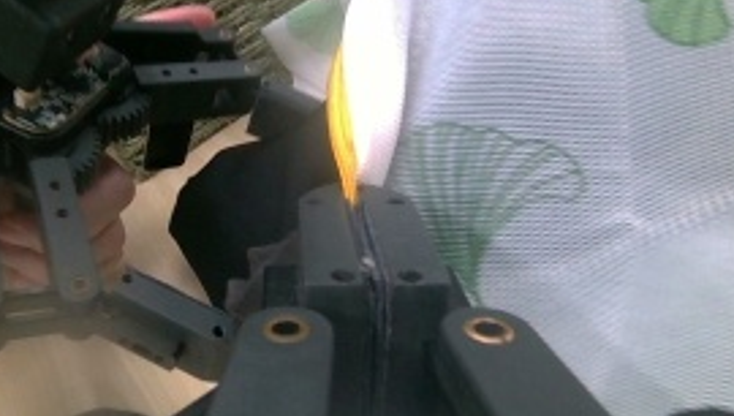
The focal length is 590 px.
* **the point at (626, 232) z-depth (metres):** 0.116
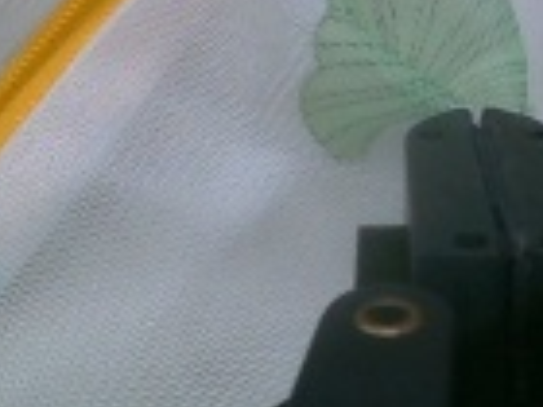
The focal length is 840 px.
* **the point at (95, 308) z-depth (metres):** 0.123
